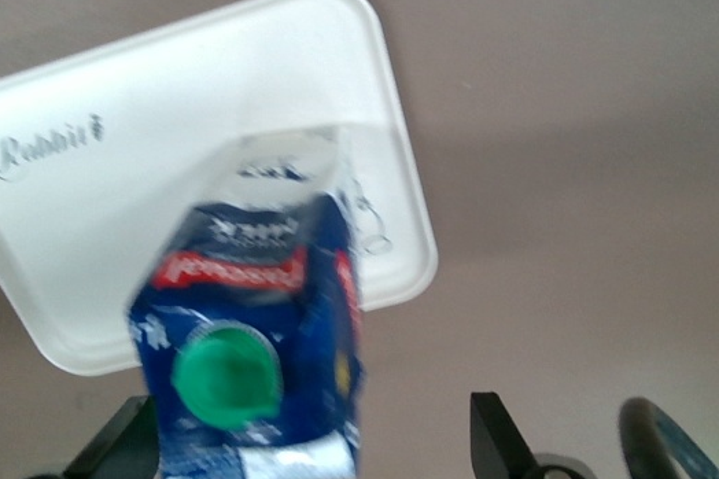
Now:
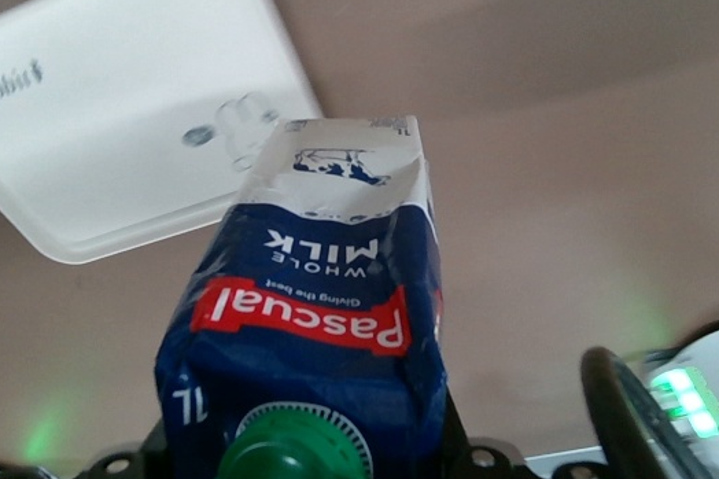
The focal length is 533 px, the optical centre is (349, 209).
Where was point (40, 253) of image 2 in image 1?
[42, 355]
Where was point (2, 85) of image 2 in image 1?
[50, 142]
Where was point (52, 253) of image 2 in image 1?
[56, 356]
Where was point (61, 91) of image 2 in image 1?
[119, 152]
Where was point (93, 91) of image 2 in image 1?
[159, 155]
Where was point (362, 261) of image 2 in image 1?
moved
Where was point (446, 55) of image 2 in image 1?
[575, 145]
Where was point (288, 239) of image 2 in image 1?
moved
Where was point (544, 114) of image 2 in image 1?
[677, 222]
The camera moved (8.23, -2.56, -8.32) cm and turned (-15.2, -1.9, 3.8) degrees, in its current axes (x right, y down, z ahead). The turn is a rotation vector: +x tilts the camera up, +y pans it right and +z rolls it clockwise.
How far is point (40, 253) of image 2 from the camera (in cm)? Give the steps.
Same point in image 1: (42, 355)
Lens distortion: small
With the camera's turn undone = (42, 355) rotated by (15.2, 1.9, -3.8) degrees = (82, 227)
Parallax in x = 82 − 40 = 42 px
Pixels from centre = 82 − 349 = -267 px
Depth = (focal length × move right − pixels from centre × move ahead) ÷ parallax = (533 × 8.23 − (-267) × (-8.32)) ÷ 42 = (4386.59 − 2221.44) ÷ 42 = 2165.15 ÷ 42 = 51.6 cm
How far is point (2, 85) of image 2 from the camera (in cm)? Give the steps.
Same point in image 1: (50, 142)
Lens distortion: small
With the camera's turn undone = (50, 142) rotated by (15.2, 1.9, -3.8) degrees = (45, 14)
Parallax in y = 14 − 85 = -71 px
Pixels from centre = 14 − 209 = -195 px
Depth = (focal length × move down − pixels from centre × move ahead) ÷ parallax = (533 × (-2.56) − (-195) × (-8.32)) ÷ (-71) = (-1364.48 − 1622.4) ÷ (-71) = -2986.88 ÷ (-71) = 42.1 cm
